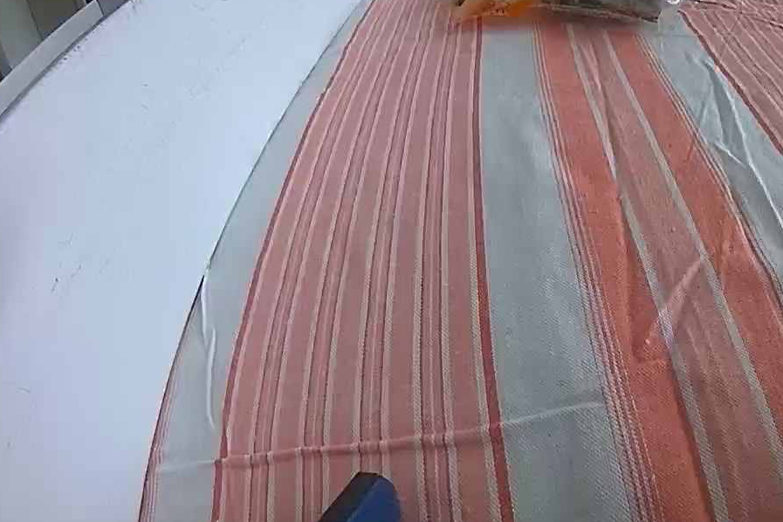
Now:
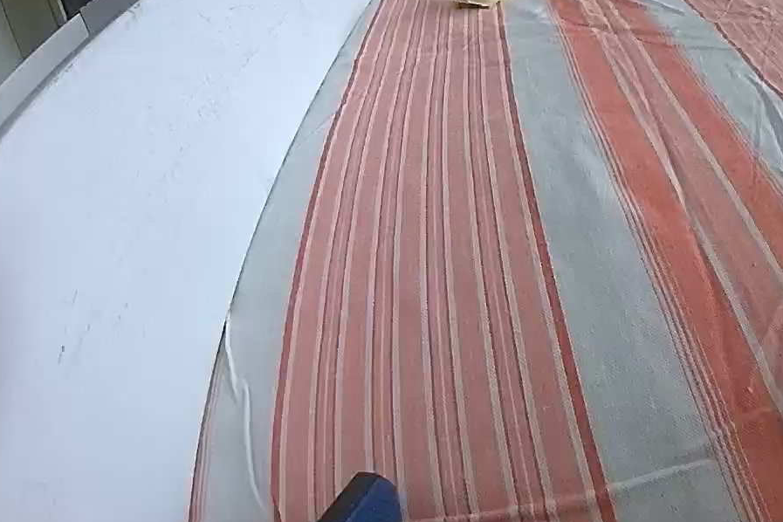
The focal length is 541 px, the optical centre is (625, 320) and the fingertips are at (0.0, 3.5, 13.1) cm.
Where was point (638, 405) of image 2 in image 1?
[538, 351]
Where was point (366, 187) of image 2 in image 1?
[336, 160]
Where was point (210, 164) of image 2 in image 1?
[200, 136]
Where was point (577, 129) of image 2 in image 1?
[529, 108]
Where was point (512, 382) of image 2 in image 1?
[433, 329]
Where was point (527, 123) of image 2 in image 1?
[485, 103]
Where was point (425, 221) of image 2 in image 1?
[382, 189]
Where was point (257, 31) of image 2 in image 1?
[249, 20]
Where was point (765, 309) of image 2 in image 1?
[675, 269]
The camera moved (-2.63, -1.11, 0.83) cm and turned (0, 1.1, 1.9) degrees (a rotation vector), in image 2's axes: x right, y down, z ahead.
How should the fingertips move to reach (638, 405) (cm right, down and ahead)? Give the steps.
Same point in image 1: (538, 351)
Lens distortion: small
Without the rotation = (538, 351) rotated by (0, -1.1, -1.9) degrees = (528, 354)
Shift in x = 528 − 638 = -110 px
Pixels from centre = 528 − 625 = -97 px
Depth = (focal length × move right − pixels from centre × move ahead) / shift = (541 × (-2.63) − (-97) × 0.83) / (-110) = (-1422.83 − (-80.51)) / (-110) = -1342.32 / (-110) = 12.2 cm
Right of the camera = (x − centre x) × depth / focal length = (638 − 625) × 12.2 / 541 = 0.3 cm
Down from the camera = (y − centre y) × depth / focal length = (405 − 320) × 12.2 / 541 = 1.9 cm
Offset = (right, down, depth) − fingertips = (0.3, 1.9, 12.2) − (0.0, 3.5, 13.1) = (0.3, -1.6, -0.9) cm
Would closing now pinch that exact spot? maybe
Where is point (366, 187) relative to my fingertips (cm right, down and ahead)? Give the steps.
Same point in image 1: (336, 160)
Lens distortion: too large to triangulate
Estimated depth ≈ 17.1 cm
Right of the camera ≈ -9.2 cm
Down from the camera ≈ -4.7 cm
Offset = (right, down, depth) − fingertips = (-9.2, -4.7, 17.1) − (0.0, 3.5, 13.1) = (-9.2, -8.2, 4.0) cm
Would closing now pinch that exact spot? no
